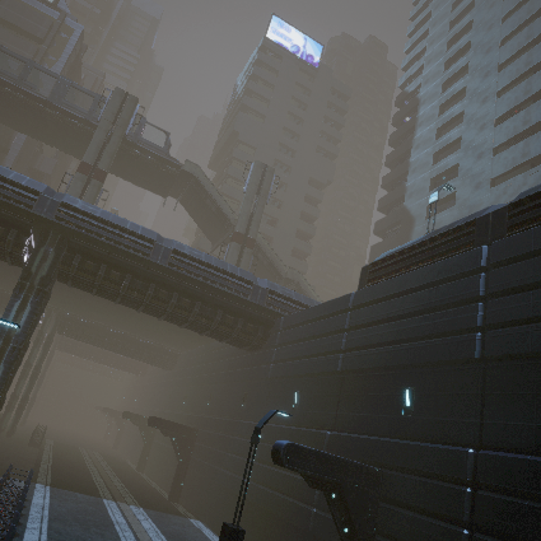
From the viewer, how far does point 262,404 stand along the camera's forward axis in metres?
21.5

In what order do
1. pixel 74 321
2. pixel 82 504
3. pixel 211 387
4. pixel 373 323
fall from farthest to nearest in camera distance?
pixel 74 321
pixel 211 387
pixel 82 504
pixel 373 323

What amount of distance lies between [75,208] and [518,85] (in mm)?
35432

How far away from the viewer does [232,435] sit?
23127 millimetres

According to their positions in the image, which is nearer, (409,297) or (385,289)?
(409,297)

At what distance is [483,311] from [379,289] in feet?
15.3

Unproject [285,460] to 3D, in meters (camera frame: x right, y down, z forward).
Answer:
(0.38, 5.40, 11.26)

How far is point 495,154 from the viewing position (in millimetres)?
35924

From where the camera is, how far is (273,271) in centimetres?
4037

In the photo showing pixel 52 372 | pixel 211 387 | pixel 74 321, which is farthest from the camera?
pixel 52 372

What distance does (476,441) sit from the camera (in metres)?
10.9

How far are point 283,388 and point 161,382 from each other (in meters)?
27.0

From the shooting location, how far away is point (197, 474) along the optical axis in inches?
993

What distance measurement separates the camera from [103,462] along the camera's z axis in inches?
1361

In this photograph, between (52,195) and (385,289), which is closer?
(385,289)

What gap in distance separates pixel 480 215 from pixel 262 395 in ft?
44.0

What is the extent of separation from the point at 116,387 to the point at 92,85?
52.8m

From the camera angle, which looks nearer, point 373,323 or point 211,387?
point 373,323

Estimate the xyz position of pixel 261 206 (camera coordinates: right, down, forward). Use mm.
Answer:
(-1118, -5785, 38971)

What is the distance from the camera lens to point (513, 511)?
30.6 ft

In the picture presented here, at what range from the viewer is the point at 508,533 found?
9.19 metres

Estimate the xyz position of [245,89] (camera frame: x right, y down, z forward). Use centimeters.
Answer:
(-433, -2665, 6330)

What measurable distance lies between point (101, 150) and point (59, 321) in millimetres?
16281
